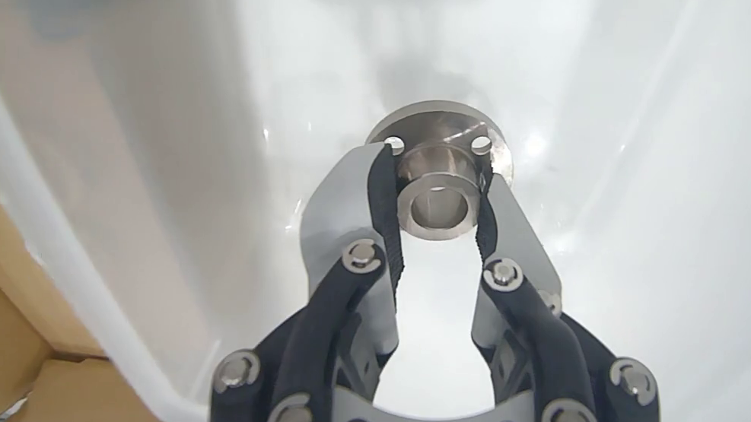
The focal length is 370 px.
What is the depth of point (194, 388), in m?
0.13
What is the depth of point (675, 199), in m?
0.20
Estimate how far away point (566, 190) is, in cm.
19.2
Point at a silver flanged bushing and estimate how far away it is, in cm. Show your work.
Position in the image: (441, 141)
Opposite edges: (421, 102), (470, 229)
Apparent span = √((470 - 421)² + (229 - 102)²) = 136 px
Physical span ≈ 4.9 cm
Distance from the camera = focal length × physical span / apparent span = 370 × 4.9 / 136 = 13.3 cm
